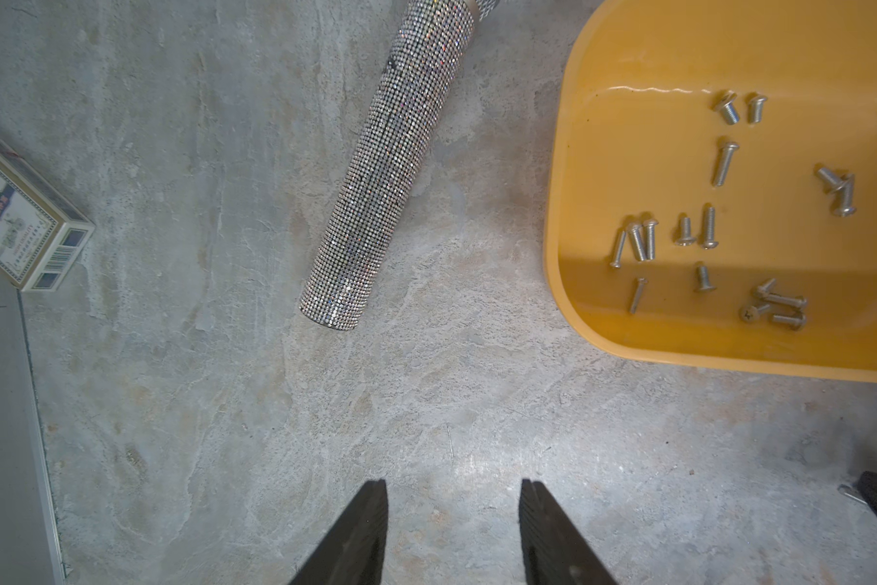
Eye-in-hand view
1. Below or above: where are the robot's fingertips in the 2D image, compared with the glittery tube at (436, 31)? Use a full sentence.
The robot's fingertips appear below the glittery tube at (436, 31) in the 2D image.
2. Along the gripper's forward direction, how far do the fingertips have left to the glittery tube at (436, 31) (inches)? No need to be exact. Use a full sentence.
Along where the gripper points, the separation between its tips and the glittery tube at (436, 31) is 6 in.
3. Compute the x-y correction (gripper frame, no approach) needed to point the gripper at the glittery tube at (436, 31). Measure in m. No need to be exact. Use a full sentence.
To line the gripper up with the glittery tube at (436, 31) in its own frame, it should move 0.01 m to the left and 0.13 m up.
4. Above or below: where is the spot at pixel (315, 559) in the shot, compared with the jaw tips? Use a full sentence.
In the shot, the spot at pixel (315, 559) is below the jaw tips.
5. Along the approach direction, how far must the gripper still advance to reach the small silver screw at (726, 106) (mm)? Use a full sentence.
Along the tool axis, the small silver screw at (726, 106) sits beyond the tool tip by 161 mm.
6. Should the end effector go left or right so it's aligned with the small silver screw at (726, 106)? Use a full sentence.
Aligning the TCP with the small silver screw at (726, 106) requires a shift to the right.
